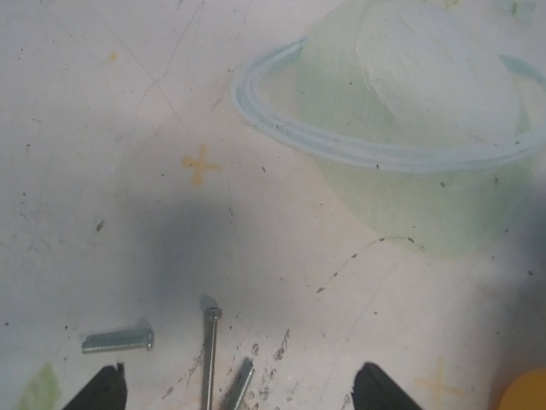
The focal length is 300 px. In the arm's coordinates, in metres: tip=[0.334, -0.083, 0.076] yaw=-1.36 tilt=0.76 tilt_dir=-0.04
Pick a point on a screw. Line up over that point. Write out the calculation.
Screw: at (125, 340)
Spot straight below the gripper: (210, 335)
Gap right in the picture ≈ -0.041 m
Gap up in the picture ≈ 0.000 m
Picture right, in the arm's axes = (cos(yaw), sin(yaw)) = (cos(-1.36), sin(-1.36)) = (0.209, -0.978)
Picture up, in the arm's axes = (-sin(yaw), cos(yaw)) = (0.978, 0.209)
Move = gap right · picture right + gap up · picture up = -0.041 · (0.209, -0.978) + 0.000 · (0.978, 0.209) = (-0.009, 0.040) m
New position = tip + move = (0.334, -0.083) + (-0.009, 0.040) = (0.325, -0.043) m
Distance to move = √((-0.009)² + 0.040²) = 0.041 m
Lined up before moving (within 0.02 m)? 0.041 ≥ 0.02, so no
